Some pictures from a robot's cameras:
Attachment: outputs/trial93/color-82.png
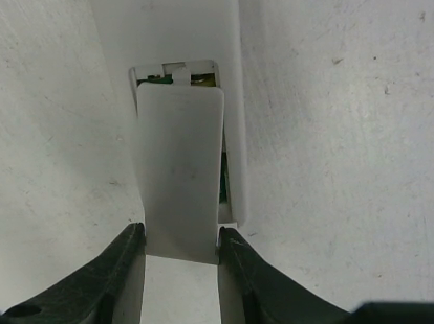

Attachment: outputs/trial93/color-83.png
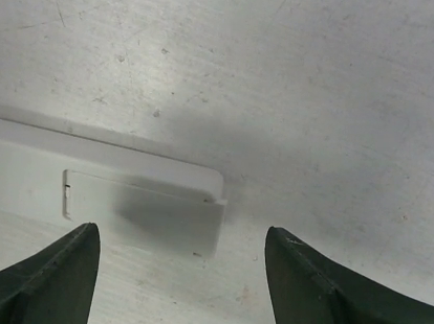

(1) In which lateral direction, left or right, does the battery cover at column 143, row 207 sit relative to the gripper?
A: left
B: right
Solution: A: left
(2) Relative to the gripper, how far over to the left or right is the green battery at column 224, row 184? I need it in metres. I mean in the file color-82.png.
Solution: Right by 0.014 meters
